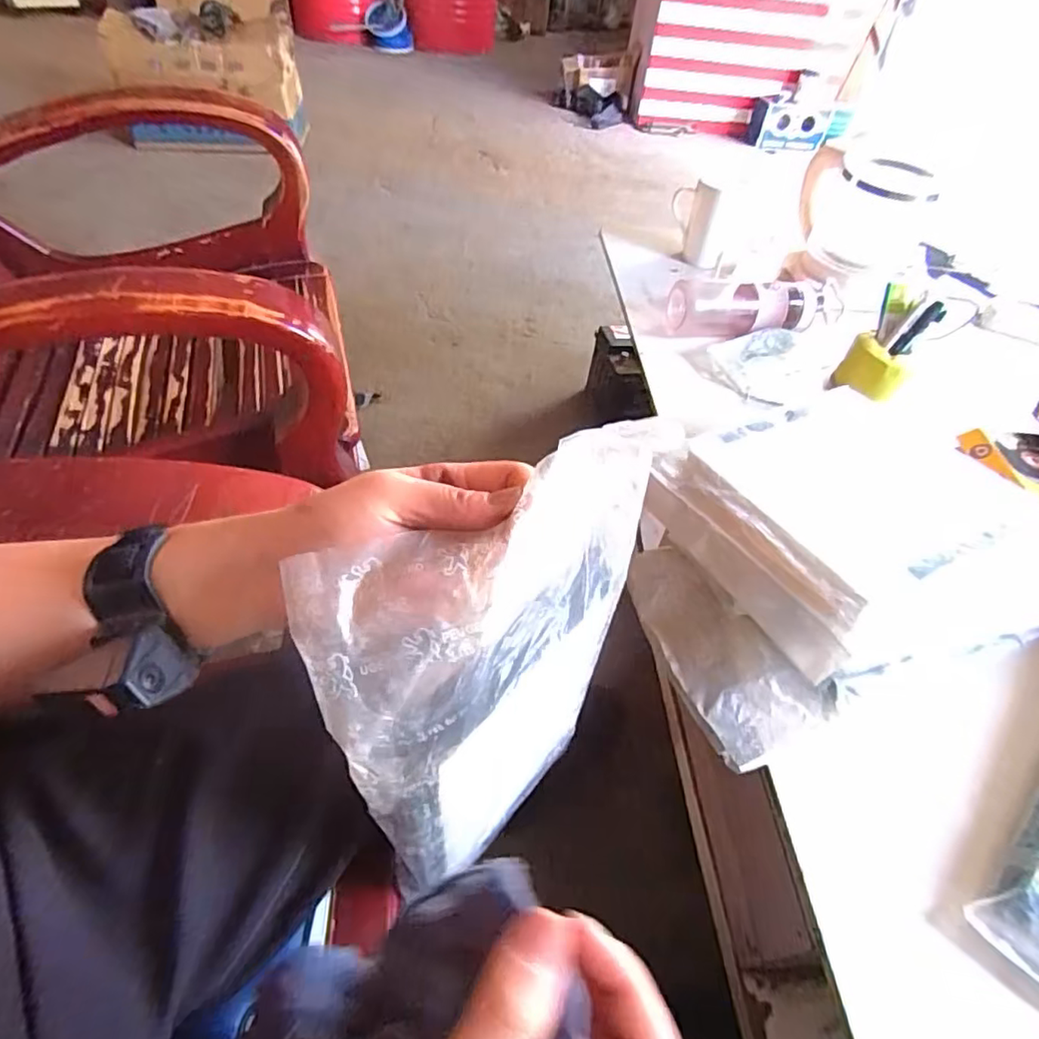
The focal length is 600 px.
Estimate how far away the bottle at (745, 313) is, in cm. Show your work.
Edge pixels: (665, 308), (823, 311)
Real size ≈ 23.0 cm
Apparent size = sqrt((823 - 665)^2 + (311 - 308)^2) = 158 px
Distance = focal length * real size / apparent size = 600 * 23.0 / 158 = 87.3 cm
